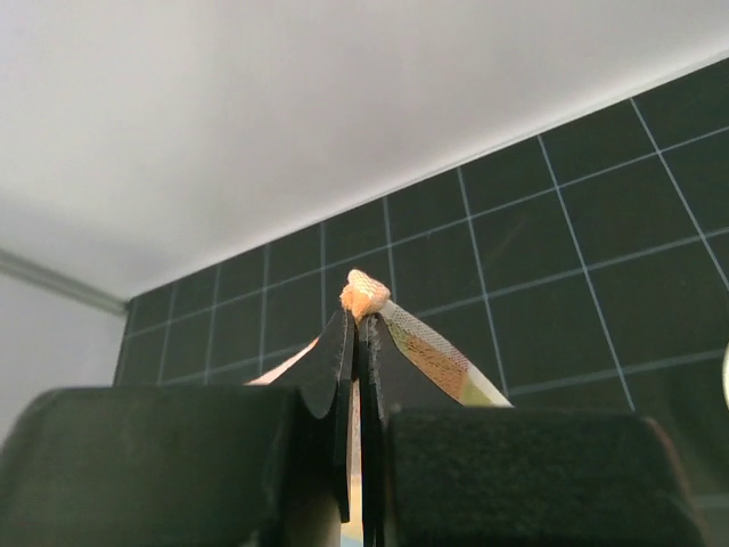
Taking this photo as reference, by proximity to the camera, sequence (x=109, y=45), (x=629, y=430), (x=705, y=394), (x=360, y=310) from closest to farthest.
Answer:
(x=629, y=430)
(x=360, y=310)
(x=705, y=394)
(x=109, y=45)

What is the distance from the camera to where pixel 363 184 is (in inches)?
24.88

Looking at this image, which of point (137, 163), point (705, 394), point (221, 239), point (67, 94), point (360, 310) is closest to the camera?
point (360, 310)

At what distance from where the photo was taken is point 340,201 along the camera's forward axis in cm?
65.6

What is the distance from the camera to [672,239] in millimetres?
425

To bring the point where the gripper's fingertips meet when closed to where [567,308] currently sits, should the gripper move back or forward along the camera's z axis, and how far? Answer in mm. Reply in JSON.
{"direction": "forward", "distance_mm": 296}

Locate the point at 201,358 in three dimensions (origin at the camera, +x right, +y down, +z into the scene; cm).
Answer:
(-25.0, 12.9, 67.4)

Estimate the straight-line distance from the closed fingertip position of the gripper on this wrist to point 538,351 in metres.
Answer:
0.346

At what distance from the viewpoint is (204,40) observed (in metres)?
0.443

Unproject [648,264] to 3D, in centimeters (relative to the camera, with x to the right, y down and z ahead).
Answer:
(27.2, -0.8, 42.6)

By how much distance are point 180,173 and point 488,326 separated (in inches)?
17.35

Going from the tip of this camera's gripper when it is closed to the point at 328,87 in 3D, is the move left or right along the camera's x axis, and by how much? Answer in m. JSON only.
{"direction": "left", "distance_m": 0.039}

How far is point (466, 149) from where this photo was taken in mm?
585

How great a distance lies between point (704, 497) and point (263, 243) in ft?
1.993

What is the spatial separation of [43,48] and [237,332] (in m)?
0.402

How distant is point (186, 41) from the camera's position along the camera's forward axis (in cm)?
44.3

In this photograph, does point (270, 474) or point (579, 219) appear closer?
point (270, 474)

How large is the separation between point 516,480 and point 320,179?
612 mm

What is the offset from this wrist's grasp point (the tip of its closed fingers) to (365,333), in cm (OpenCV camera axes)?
(0.2, -0.1, -2.2)

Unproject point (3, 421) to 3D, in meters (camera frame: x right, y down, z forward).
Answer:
(-0.541, 0.221, 0.659)

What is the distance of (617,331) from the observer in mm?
414

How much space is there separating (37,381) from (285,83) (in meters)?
0.628

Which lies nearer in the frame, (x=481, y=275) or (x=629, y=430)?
(x=629, y=430)

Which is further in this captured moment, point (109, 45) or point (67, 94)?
point (67, 94)

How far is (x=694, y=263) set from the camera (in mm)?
407

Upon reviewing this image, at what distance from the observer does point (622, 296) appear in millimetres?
425

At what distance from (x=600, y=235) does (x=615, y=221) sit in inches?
0.80
